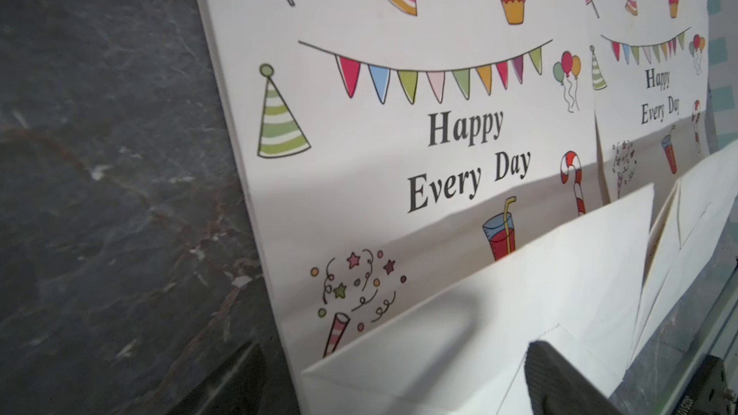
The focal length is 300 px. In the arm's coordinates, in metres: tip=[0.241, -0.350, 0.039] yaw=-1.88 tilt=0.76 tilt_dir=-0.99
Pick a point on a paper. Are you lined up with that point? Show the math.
Paper: at (645, 3)
Where the gripper would land if lowered straight down: (358, 339)
Error right in the picture ≈ 0.231 m
Error up in the picture ≈ 0.200 m
Picture right, in the arm's axes = (cos(yaw), sin(yaw)) = (cos(-1.88), sin(-1.88)) = (-0.304, -0.953)
Picture up, in the arm's axes = (-sin(yaw), cos(yaw)) = (0.953, -0.304)
Move = error right × picture right + error up × picture up = 0.231 × (-0.304, -0.953) + 0.200 × (0.953, -0.304) = (0.120, -0.281) m
Target = tip + move = (0.241, -0.350) + (0.120, -0.281) = (0.361, -0.631) m
Distance to move = √(0.120² + (-0.281)²) = 0.306 m
Lined up (within 0.02 m)? 0.306 ≥ 0.02, so no
